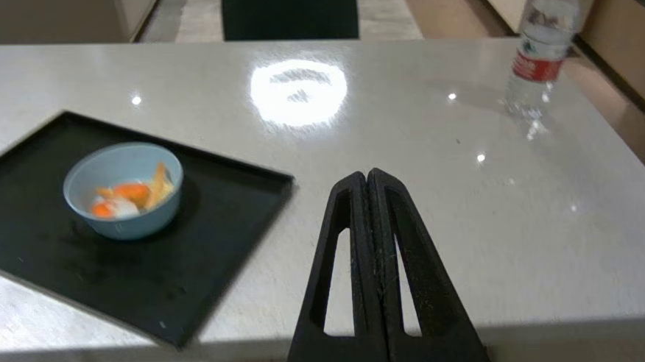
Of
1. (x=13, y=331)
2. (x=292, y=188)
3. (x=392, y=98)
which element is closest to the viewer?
(x=13, y=331)

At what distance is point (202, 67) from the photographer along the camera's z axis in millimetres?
807

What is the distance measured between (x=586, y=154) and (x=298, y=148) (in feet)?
1.340

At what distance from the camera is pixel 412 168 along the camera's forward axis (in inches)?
24.85

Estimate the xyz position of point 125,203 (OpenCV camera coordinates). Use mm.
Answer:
(-214, 25, 515)

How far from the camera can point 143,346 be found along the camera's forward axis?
427mm

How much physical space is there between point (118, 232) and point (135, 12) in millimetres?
2217

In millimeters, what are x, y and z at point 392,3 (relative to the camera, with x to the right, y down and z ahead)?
(446, -1136, 3084)

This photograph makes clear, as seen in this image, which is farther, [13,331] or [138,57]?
[138,57]

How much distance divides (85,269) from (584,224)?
571mm

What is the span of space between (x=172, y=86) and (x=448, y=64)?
0.468 metres

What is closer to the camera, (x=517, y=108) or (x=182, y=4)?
(x=517, y=108)

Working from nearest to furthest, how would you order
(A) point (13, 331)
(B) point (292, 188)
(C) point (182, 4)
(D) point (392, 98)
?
1. (A) point (13, 331)
2. (B) point (292, 188)
3. (D) point (392, 98)
4. (C) point (182, 4)

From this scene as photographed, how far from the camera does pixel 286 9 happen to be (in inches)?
54.56

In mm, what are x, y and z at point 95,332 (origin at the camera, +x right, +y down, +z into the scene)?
(-215, 143, 440)

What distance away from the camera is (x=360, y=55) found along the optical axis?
0.850 m

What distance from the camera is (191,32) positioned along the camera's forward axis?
2.628 meters

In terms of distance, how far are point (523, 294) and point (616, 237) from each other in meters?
0.159

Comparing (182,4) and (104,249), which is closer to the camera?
(104,249)

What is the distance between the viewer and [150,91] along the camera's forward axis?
74.4 cm

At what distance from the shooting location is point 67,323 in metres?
0.448

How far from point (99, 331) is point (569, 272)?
49.0 centimetres

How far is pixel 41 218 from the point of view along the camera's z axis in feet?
1.766
